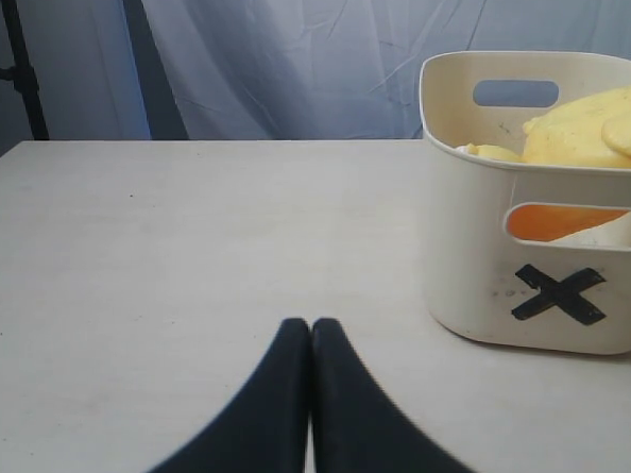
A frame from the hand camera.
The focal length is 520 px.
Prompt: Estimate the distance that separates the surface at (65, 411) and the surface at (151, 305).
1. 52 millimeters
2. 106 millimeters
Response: 2

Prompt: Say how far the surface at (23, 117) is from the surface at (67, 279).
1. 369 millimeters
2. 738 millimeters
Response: 2

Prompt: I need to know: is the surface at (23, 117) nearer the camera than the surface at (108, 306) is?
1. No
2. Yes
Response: 1

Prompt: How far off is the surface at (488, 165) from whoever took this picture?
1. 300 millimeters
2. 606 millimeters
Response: 1

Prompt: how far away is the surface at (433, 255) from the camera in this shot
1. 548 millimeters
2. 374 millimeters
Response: 2

